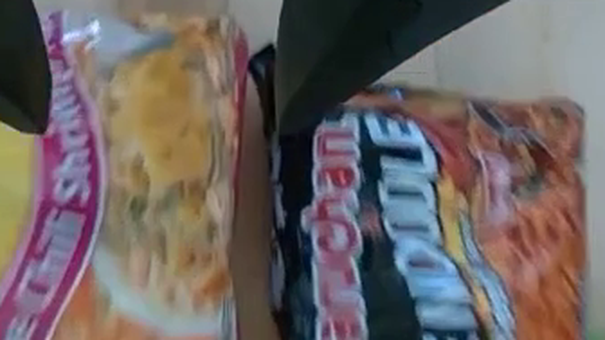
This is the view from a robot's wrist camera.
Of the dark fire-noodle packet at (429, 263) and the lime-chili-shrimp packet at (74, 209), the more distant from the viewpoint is the dark fire-noodle packet.
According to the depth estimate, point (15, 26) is 8.6 cm from the camera.
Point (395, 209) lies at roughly 17.5 cm from the camera.
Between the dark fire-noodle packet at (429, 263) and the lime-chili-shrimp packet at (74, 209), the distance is 10.1 cm.
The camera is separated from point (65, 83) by 15.3 cm.
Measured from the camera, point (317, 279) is 16.5 cm away.
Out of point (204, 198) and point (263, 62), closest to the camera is point (204, 198).
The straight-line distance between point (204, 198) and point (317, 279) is 3.9 cm.
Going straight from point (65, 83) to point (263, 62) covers 6.4 cm.
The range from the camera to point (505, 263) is 18.3 cm.
